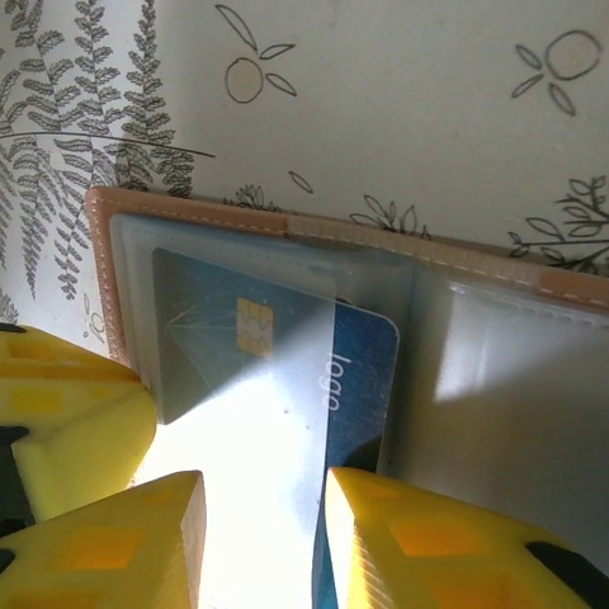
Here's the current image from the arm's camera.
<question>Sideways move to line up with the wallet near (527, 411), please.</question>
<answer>1.5 inches to the right</answer>
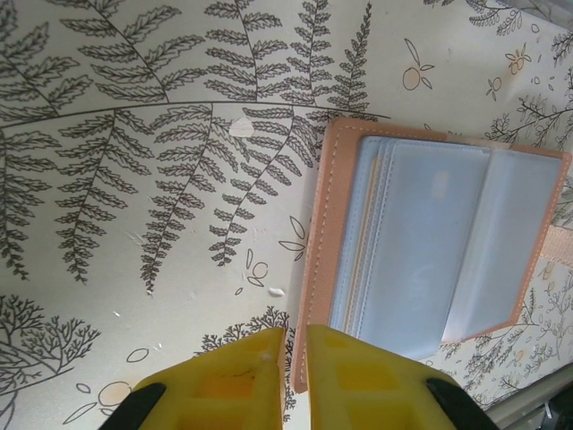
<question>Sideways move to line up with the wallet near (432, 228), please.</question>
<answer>2.1 inches to the right</answer>
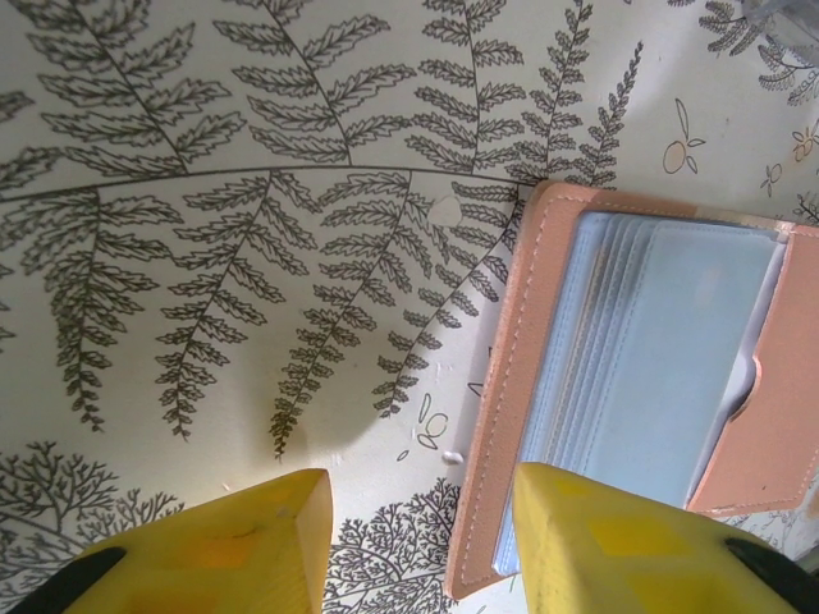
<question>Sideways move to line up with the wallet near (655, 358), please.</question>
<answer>2.2 inches to the right</answer>
